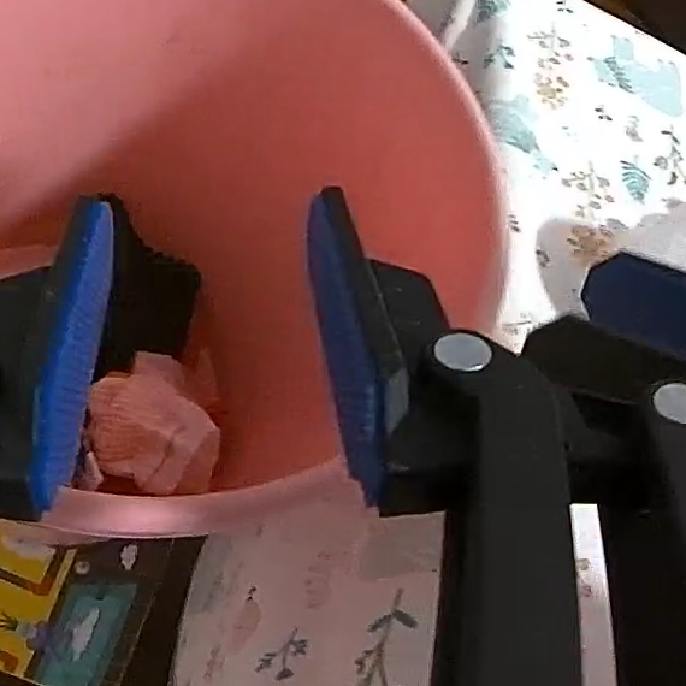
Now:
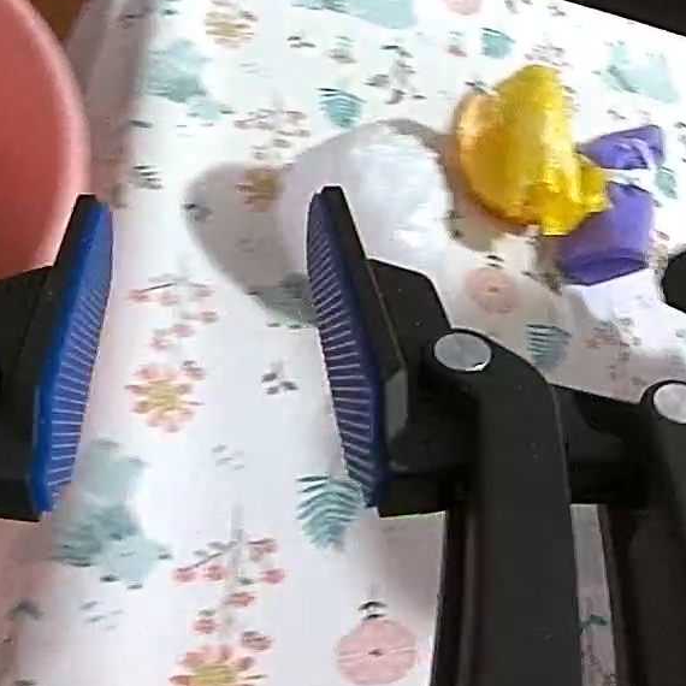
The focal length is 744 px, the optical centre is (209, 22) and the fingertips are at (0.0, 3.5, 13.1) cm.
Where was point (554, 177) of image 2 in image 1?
out of view
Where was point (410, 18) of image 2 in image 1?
[680, 109]
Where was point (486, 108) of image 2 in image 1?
out of view
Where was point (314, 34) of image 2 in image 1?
[612, 109]
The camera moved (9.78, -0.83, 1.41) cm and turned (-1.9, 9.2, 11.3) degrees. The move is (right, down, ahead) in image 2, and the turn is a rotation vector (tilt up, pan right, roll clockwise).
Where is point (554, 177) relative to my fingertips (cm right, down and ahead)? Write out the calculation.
Same point in image 1: out of view, so can't triangulate
Depth ≈ 24.6 cm
Right of the camera ≈ 12.6 cm
Down from the camera ≈ 5.7 cm
From the fingertips = (right, down, depth) − fingertips = (12.6, 5.7, 24.6) − (0.0, 3.5, 13.1) = (12.6, 2.2, 11.5) cm
Between the fingers? no
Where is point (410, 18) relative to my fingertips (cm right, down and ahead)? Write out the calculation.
Same point in image 1: (680, 109)
Lens distortion: too large to triangulate
Depth ≈ 36.1 cm
Right of the camera ≈ 10.0 cm
Down from the camera ≈ -0.2 cm
From the fingertips = (right, down, depth) − fingertips = (10.0, -0.2, 36.1) − (0.0, 3.5, 13.1) = (10.0, -3.7, 23.0) cm
Between the fingers? no
